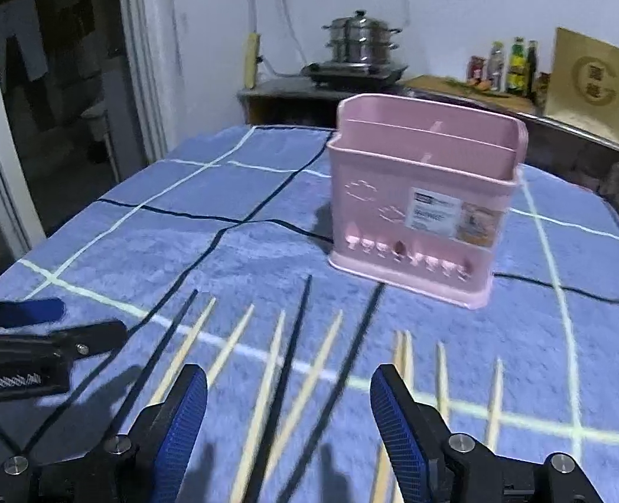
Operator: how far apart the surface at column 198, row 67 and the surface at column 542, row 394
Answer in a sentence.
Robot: The straight-line distance between the surface at column 198, row 67 and the surface at column 542, row 394 is 1317 millimeters.
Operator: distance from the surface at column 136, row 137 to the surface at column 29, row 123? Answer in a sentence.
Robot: A string stretched from the surface at column 136, row 137 to the surface at column 29, row 123 would measure 1805 millimeters.
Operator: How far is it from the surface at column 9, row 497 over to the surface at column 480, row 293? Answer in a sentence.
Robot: The surface at column 9, row 497 and the surface at column 480, row 293 are 308 millimeters apart.
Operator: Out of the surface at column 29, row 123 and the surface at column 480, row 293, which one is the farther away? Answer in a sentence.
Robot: Of the surface at column 29, row 123 and the surface at column 480, row 293, the more distant from the viewpoint is the surface at column 29, row 123.
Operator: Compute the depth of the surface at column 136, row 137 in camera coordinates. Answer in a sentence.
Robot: The surface at column 136, row 137 lies at roughly 1676 millimeters from the camera.
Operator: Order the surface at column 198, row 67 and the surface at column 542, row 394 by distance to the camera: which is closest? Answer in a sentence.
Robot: For the surface at column 198, row 67 versus the surface at column 542, row 394, closer to the camera is the surface at column 542, row 394.
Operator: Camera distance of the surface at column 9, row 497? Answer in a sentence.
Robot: The surface at column 9, row 497 has a depth from the camera of 42 millimeters.
